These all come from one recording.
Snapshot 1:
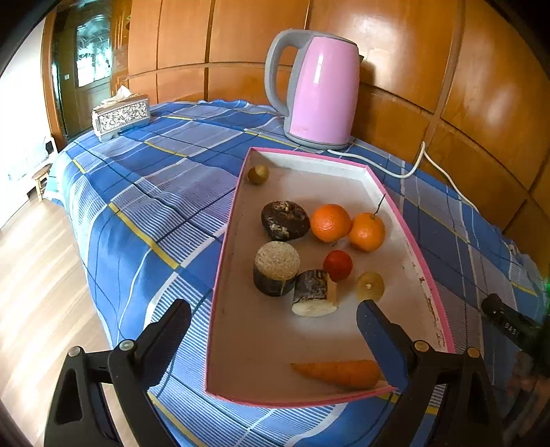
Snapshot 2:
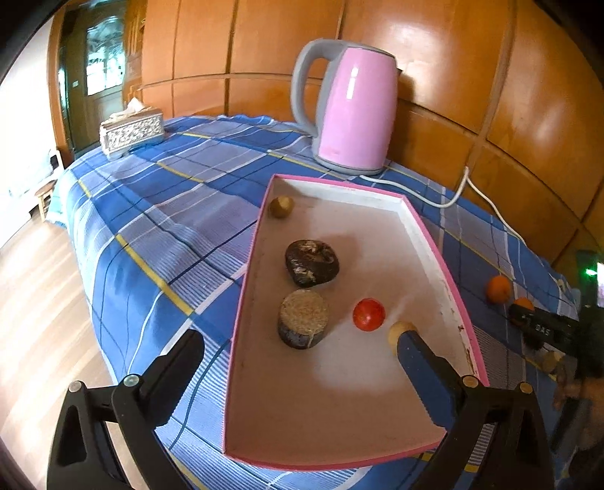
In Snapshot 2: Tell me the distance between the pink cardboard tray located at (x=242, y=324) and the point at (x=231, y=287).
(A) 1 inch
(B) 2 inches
(B) 2 inches
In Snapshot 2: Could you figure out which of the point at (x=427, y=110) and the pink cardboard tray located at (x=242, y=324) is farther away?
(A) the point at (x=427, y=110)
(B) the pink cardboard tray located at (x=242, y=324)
(A) the point at (x=427, y=110)
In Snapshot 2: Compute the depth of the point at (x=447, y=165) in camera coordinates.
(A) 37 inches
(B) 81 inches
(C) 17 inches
(C) 17 inches
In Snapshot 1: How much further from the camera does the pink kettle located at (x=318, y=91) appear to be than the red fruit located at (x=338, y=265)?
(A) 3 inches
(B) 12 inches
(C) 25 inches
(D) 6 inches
(D) 6 inches
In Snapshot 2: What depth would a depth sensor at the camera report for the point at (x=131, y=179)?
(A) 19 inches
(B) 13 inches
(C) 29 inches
(B) 13 inches
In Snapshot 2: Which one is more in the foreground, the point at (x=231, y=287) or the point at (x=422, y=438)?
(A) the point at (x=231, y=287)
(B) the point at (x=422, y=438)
(B) the point at (x=422, y=438)
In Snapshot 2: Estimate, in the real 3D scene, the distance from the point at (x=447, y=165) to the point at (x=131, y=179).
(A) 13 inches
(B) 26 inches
(B) 26 inches
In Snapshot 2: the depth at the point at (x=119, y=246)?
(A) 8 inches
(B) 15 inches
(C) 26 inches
(A) 8 inches
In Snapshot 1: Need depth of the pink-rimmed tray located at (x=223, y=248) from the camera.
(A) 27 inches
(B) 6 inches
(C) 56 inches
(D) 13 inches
(B) 6 inches
